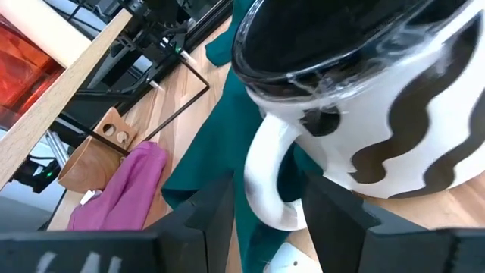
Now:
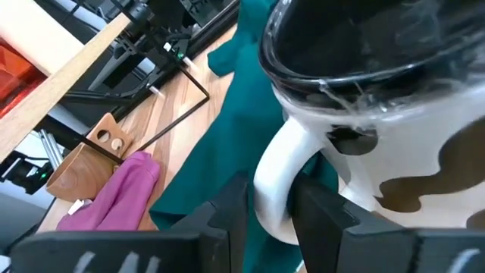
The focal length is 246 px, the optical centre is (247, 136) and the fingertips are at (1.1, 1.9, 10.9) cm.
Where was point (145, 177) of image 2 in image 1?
[153, 163]
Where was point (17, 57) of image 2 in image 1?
[35, 50]
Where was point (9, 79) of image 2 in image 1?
[31, 70]
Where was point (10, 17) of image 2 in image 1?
[26, 13]
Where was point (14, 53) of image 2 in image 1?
[33, 46]
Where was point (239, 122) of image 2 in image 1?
[238, 106]
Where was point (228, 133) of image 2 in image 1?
[228, 117]
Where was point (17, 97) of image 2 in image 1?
[41, 86]
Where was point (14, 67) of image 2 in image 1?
[35, 59]
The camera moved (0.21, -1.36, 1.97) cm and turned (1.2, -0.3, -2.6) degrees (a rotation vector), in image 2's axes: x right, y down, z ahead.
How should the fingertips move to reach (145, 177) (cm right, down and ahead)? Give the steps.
In image 1: (153, 163)
Lens distortion: small
With the camera's turn undone = (153, 163) rotated by (-1.2, 0.3, 2.6) degrees = (153, 164)
Parallax in y = 164 - 177 = -13 px
Pixels from centre = 164 - 136 = 28 px
Depth = (focal length * move down - pixels from centre * move ahead) / parallax = (246 * (-1.36) - 28 * 1.97) / (-13) = (-334.56 - 55.16) / (-13) = -389.72 / (-13) = 30.0 cm
Right of the camera ~ -12.6 cm
Down from the camera ~ 5.0 cm
From the fingertips = (right, down, depth) - fingertips = (-12.6, 5.0, 30.0) - (1.1, 1.9, 10.9) = (-13.7, 3.1, 19.1) cm
Between the fingers? no
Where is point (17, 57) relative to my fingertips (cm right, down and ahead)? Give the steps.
In image 1: (35, 50)
Lens distortion: small
With the camera's turn undone = (35, 50) rotated by (-1.2, 0.3, 2.6) degrees = (43, 47)
Parallax in x = 43 - 17 = 26 px
Pixels from centre = 43 - 247 = -204 px
Depth = (focal length * move right - pixels from centre * move ahead) / parallax = (246 * 0.21 - (-204) * 1.97) / 26 = (51.66 - (-401.88)) / 26 = 453.54 / 26 = 17.4 cm
Right of the camera ~ -16.5 cm
Down from the camera ~ -5.7 cm
From the fingertips = (right, down, depth) - fingertips = (-16.5, -5.7, 17.4) - (1.1, 1.9, 10.9) = (-17.6, -7.6, 6.5) cm
Between the fingers? no
